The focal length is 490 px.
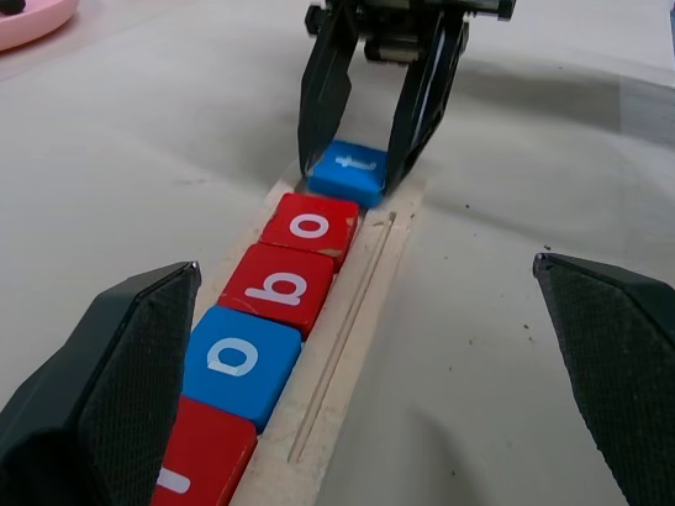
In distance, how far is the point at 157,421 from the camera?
0.078 meters

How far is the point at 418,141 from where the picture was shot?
18.9cm

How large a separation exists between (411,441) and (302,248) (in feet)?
0.241

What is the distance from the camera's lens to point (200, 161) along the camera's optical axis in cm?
22.8

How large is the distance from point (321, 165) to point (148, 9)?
0.966ft

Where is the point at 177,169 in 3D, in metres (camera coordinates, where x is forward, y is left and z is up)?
(0.222, 0.074, 0.039)

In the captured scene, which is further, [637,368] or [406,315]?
[406,315]

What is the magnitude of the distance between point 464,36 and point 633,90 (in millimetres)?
169

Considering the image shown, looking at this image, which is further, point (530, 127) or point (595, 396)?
point (530, 127)

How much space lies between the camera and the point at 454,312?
16.3cm

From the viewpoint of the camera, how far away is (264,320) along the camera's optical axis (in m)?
0.147

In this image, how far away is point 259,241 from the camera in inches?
6.89

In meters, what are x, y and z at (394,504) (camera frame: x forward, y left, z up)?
(0.118, -0.014, -0.061)

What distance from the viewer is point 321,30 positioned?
0.206 metres

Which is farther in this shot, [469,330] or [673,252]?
[673,252]

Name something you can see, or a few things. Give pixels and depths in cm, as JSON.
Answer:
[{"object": "long pale wooden tray", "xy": [357, 310], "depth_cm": 15.8}]

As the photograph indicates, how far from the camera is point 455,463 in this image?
0.412 ft

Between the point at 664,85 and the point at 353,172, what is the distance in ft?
0.798
